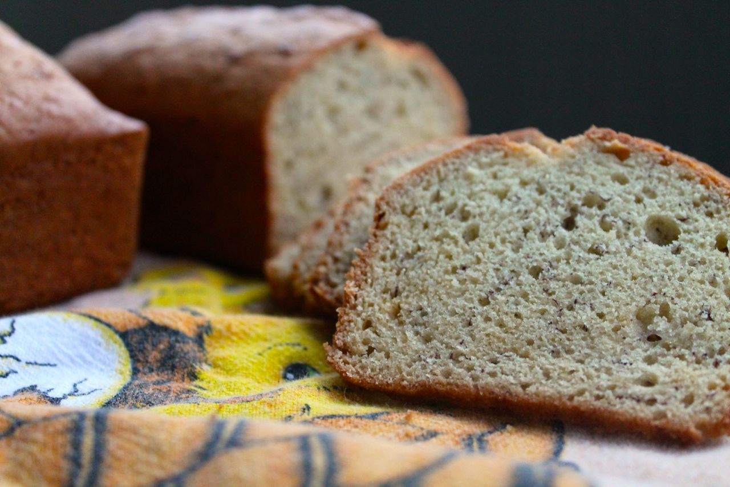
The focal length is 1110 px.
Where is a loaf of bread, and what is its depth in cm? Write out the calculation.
Pixel: (261, 117)
Endpoints: (101, 99), (463, 99)
Apparent size = 463 - 101 = 362 px
Real size: about 17.0 cm
Distance from the camera = focal length * real size / apparent size = 1110 * 17.0 / 362 = 52.1 cm
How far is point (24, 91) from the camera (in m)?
0.435
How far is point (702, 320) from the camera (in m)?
0.354
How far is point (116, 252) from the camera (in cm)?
47.3
